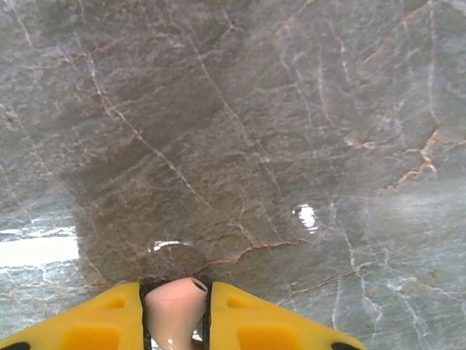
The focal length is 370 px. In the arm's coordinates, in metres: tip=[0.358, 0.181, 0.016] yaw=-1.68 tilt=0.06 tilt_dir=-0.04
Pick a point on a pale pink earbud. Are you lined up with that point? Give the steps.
Pale pink earbud: at (176, 305)
Spot straight below the gripper: (180, 302)
Gap right in the picture ~ 0.000 m
Gap up in the picture ~ 0.004 m
Picture right, in the arm's axes = (cos(yaw), sin(yaw)) = (cos(-1.68), sin(-1.68)) = (-0.109, -0.994)
Picture up, in the arm's axes = (-sin(yaw), cos(yaw)) = (0.994, -0.109)
Move = gap right * picture right + gap up * picture up = 0.000 * (-0.109, -0.994) + 0.004 * (0.994, -0.109) = (0.004, 0.000) m
New position = tip + move = (0.358, 0.181) + (0.004, 0.000) = (0.362, 0.181) m
Distance to move = sqrt(0.004**2 + 0.000**2) = 0.004 m
Lined up (within 0.02 m)? 0.004 < 0.02, so yes
